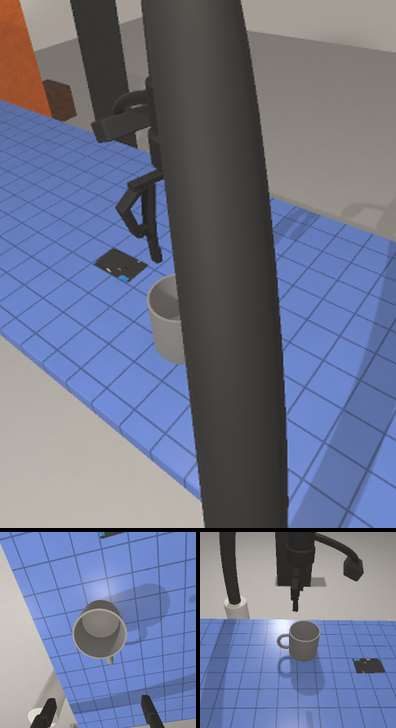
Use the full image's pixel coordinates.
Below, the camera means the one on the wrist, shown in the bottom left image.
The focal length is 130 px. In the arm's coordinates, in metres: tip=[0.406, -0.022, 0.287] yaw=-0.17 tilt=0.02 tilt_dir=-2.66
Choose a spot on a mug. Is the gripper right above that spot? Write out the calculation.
Mug: at (100, 631)
Going straight down, the gripper lands at: (101, 629)
Offset right in the image ~ -0.003 m
Offset up in the image ~ -0.004 m
Image right, in the arm's axes = (cos(yaw), sin(yaw)) = (cos(-0.17), sin(-0.17)) = (0.986, -0.169)
Image up, in the arm's axes = (-sin(yaw), cos(yaw)) = (0.169, 0.986)
Move = offset right * image right + offset up * image up = -0.003 * (0.986, -0.169) + (-0.004) * (0.169, 0.986) = (-0.004, -0.003) m
Target = tip + move = (0.406, -0.022) + (-0.004, -0.003) = (0.402, -0.025) m
Length of the move = sqrt((-0.004)**2 + (-0.003)**2) = 0.005 m
Lined up (within 0.02 m)? 0.005 < 0.02, so yes
